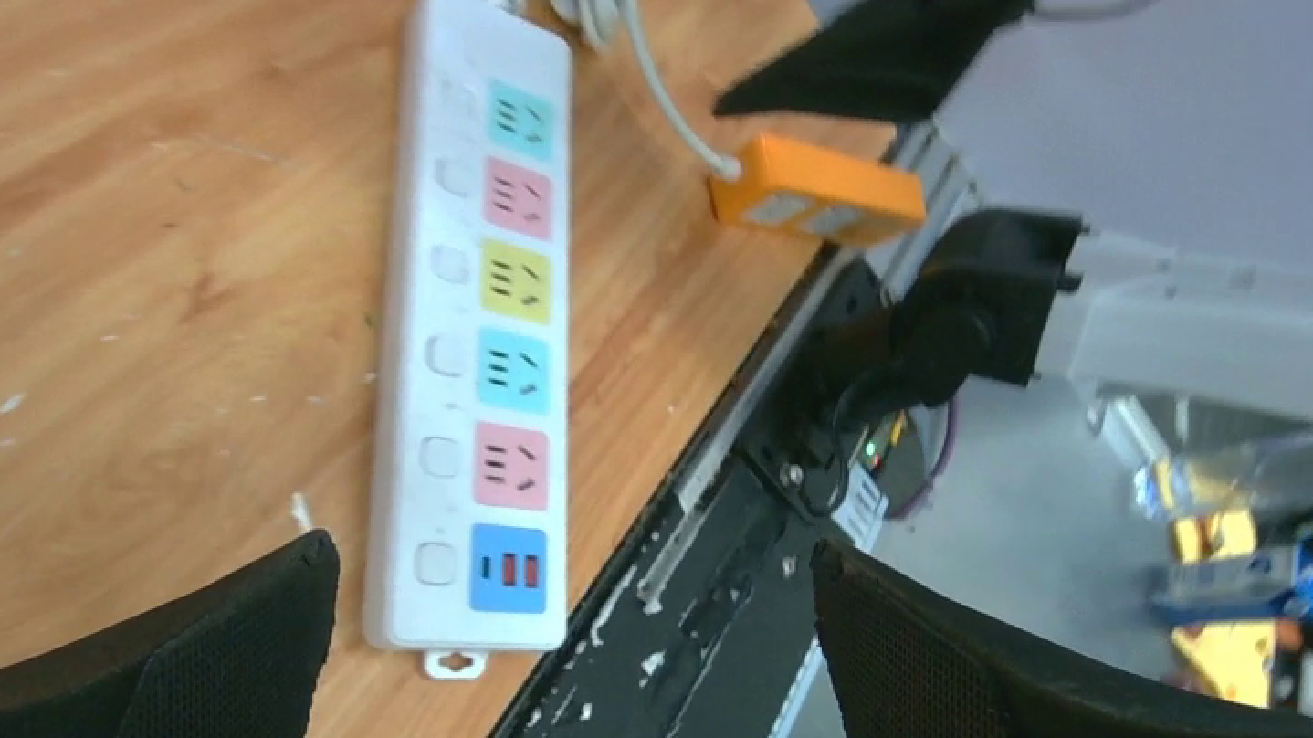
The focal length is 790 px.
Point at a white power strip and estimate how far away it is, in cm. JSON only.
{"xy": [466, 548], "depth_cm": 30.6}
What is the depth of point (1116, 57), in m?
0.563
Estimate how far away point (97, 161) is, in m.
0.292
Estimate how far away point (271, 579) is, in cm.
11.6
